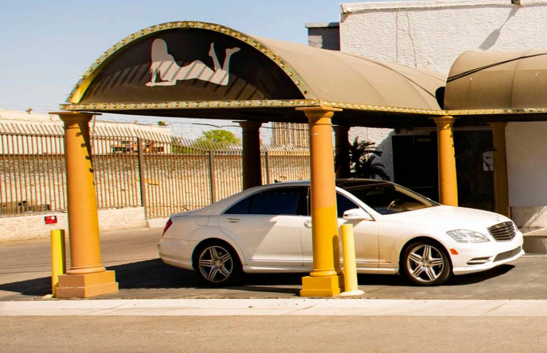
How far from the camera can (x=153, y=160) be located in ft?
86.2

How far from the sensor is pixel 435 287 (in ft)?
36.9

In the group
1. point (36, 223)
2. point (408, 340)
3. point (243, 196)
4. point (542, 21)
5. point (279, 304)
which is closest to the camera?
point (408, 340)

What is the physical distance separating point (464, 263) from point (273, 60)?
3.76m

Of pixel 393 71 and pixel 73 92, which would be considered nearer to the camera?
pixel 73 92

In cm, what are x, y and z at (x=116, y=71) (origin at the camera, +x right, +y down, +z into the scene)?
(-230, -154, 1210)

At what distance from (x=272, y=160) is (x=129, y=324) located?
2137cm

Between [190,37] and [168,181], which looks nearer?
[190,37]

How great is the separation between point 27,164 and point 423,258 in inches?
561

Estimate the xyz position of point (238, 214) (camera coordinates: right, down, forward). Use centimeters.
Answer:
(-54, 59, 1269)

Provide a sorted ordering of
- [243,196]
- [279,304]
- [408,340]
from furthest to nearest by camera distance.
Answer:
[243,196] > [279,304] > [408,340]

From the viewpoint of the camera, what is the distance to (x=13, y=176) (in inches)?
877

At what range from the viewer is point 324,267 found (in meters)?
11.2

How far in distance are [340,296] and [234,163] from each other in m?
19.0

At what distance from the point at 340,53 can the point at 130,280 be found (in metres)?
5.23

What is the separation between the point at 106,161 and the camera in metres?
24.9

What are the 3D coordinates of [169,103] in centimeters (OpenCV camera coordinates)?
(-148, -104, 1184)

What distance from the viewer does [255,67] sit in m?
11.4

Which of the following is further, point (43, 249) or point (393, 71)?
point (43, 249)

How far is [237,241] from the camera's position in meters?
12.5

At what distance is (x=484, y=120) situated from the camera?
1634cm

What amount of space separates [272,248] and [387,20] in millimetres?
9584

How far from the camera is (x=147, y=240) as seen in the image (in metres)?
22.0
